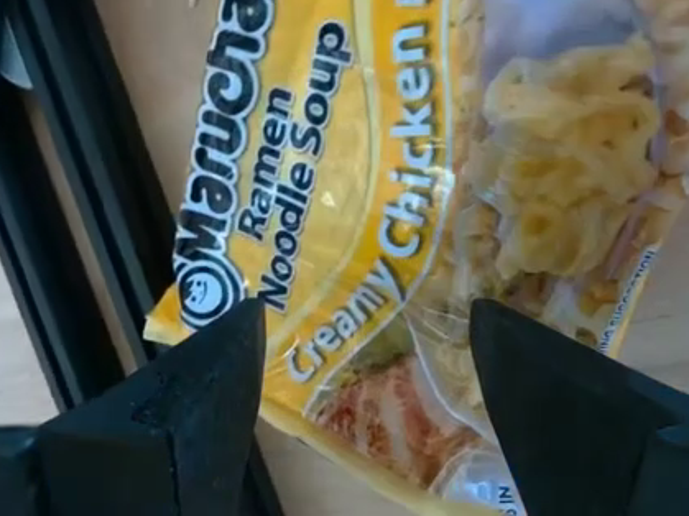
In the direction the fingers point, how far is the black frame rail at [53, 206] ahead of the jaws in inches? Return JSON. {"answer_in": 3.3}
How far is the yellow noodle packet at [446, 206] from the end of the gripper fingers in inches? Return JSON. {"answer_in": 1.2}
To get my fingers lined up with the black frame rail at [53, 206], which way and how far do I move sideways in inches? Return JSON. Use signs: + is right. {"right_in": -4.2}
